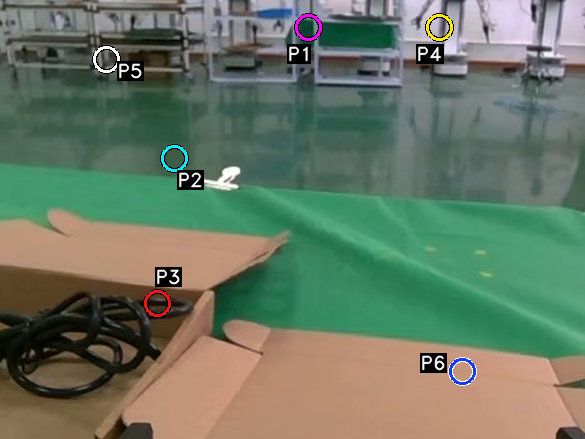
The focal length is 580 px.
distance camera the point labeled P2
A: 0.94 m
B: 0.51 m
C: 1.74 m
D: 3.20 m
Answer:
D: 3.20 m
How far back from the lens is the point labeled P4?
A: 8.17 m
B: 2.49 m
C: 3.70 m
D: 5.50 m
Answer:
D: 5.50 m
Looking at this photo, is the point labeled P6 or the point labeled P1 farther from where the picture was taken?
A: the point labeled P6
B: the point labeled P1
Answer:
B: the point labeled P1
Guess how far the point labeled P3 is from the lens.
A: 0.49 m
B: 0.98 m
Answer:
A: 0.49 m
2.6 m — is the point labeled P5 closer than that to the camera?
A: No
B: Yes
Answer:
A: No
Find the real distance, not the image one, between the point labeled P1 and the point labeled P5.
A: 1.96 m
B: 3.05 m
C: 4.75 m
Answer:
A: 1.96 m
